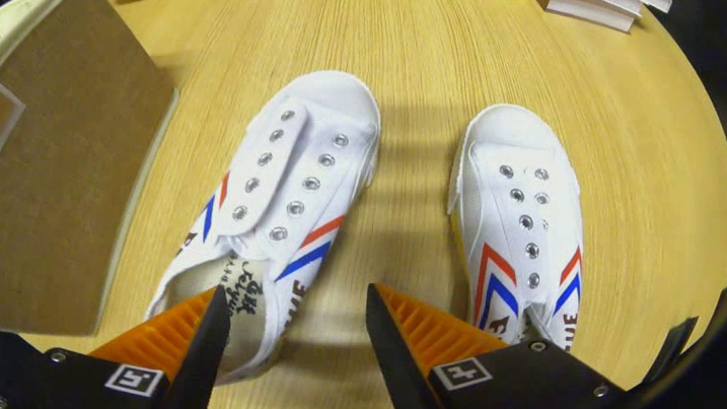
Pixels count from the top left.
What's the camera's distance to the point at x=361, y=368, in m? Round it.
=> Maybe 0.19 m.
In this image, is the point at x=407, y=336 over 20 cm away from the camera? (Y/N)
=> N
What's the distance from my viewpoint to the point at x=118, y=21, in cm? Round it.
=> Approximately 16 cm.
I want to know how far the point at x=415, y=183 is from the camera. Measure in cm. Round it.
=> Around 23 cm.
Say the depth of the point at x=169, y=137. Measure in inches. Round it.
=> Around 10 in.
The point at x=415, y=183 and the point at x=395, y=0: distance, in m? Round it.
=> Approximately 0.25 m.
